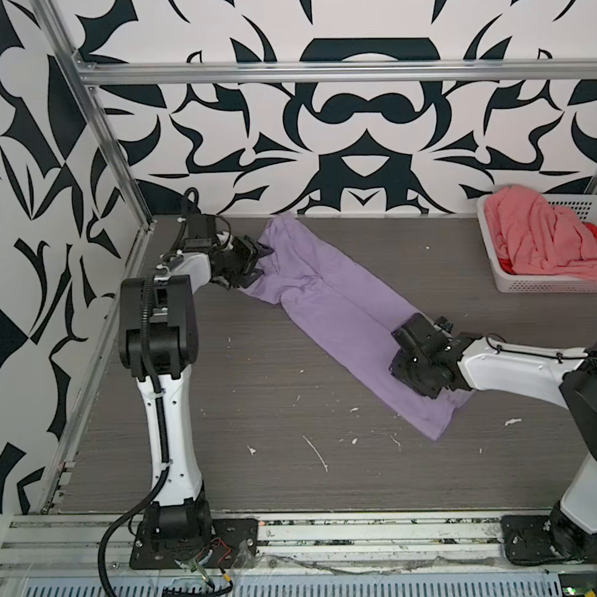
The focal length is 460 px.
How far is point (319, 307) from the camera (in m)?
1.04
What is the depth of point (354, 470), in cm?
83.6
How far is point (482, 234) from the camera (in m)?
1.06
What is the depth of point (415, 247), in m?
1.17
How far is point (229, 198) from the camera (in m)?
1.24
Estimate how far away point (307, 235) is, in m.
1.17
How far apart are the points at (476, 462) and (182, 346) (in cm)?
57.3
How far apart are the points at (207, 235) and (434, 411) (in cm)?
56.4
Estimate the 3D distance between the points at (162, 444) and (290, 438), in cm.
29.1
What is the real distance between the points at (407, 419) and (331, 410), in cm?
14.9
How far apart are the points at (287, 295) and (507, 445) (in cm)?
53.8
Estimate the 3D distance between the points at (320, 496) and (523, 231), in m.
0.75
